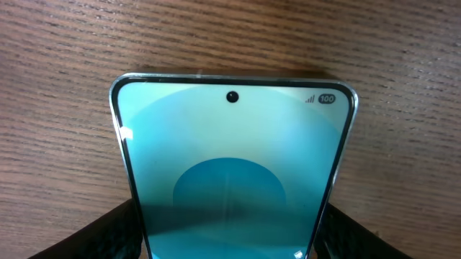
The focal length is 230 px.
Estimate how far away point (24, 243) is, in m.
0.109
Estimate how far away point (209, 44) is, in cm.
6.8
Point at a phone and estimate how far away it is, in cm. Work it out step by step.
Pixel: (233, 137)
Edges: (125, 164), (338, 164)
Apparent size = 338 - 125 = 213 px
Physical size ≈ 6.8 cm
Depth = focal length · physical size / apparent size = 230 · 6.8 / 213 = 7.3 cm
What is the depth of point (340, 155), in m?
0.074
